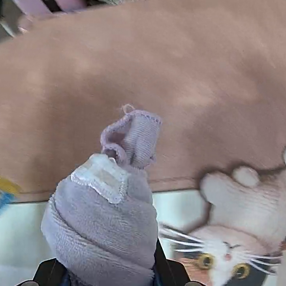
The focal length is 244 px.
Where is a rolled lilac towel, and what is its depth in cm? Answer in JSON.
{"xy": [104, 226], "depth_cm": 8.8}
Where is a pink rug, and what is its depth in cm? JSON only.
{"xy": [191, 68], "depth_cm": 22.4}
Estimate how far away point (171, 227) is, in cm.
22.1
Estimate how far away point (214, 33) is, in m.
0.219
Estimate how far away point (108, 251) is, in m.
0.086
